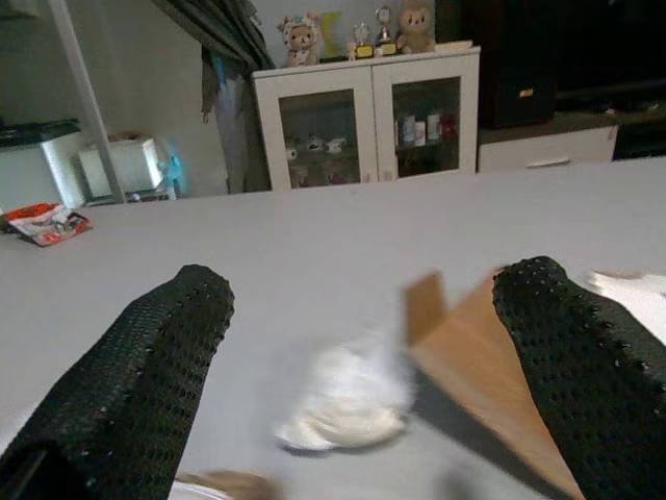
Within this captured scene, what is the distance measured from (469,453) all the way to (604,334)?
0.141 m

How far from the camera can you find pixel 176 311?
7.4cm

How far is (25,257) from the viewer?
47.9 centimetres

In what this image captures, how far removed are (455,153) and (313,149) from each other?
0.436 metres

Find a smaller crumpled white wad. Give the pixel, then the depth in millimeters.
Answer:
(350, 411), 194 millimeters

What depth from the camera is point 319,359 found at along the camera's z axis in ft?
0.796

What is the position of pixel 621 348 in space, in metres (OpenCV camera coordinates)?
(0.045, 0.016, 0.065)

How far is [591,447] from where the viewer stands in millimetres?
70

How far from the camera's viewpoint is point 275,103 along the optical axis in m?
1.123

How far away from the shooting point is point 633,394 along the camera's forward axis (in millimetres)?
61

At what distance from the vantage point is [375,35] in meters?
1.317

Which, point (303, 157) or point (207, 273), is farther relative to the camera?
point (303, 157)

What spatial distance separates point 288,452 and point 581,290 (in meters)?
0.157

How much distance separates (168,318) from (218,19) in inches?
54.13

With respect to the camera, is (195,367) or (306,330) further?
(306,330)

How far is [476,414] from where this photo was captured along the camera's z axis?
0.185 metres

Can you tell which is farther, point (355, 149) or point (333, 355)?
point (355, 149)

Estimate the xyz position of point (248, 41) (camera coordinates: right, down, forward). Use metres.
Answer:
(-0.262, -0.622, 1.264)
